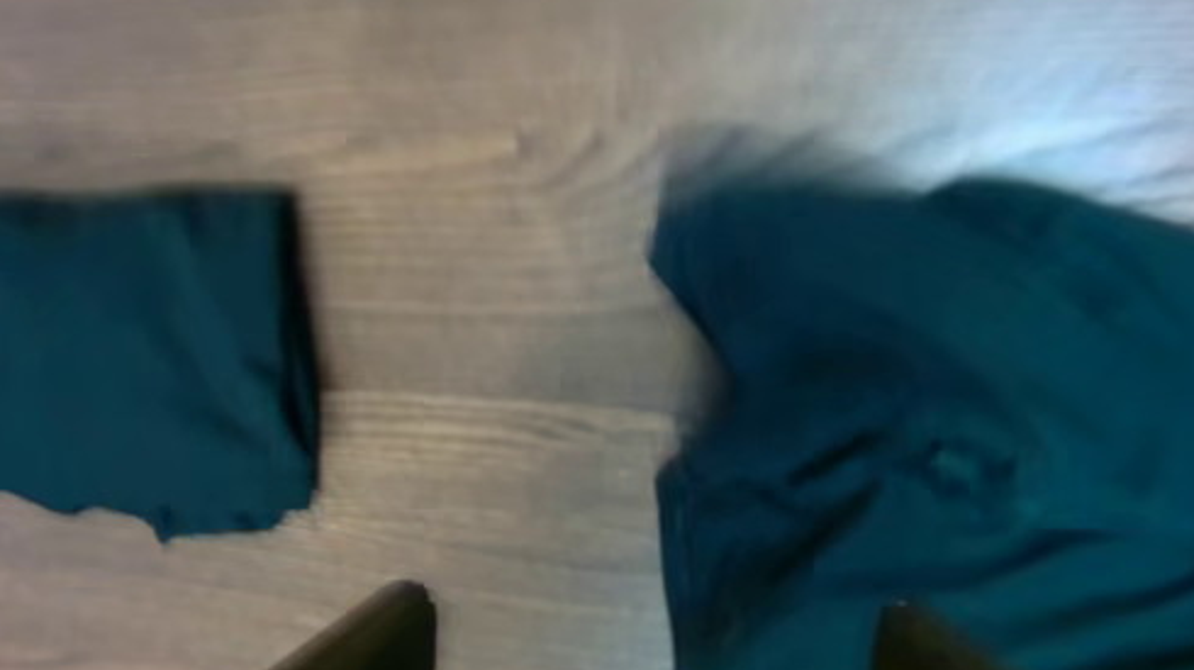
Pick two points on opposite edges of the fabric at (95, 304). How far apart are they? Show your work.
Real size ≈ 15.0 cm
Edges: (94, 195), (99, 504)
Size in the image = √((99 − 94)² + (504 − 195)²) = 309 px
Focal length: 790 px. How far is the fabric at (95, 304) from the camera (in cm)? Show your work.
Depth = focal length × real size ÷ size in the image = 790 × 15.0 ÷ 309 = 38.3 cm
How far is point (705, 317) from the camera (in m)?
0.35
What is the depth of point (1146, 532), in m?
0.31
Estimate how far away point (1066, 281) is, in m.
0.30
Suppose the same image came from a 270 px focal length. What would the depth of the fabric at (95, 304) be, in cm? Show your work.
Depth = focal length × real size ÷ size in the image = 270 × 15.0 ÷ 309 = 13.1 cm
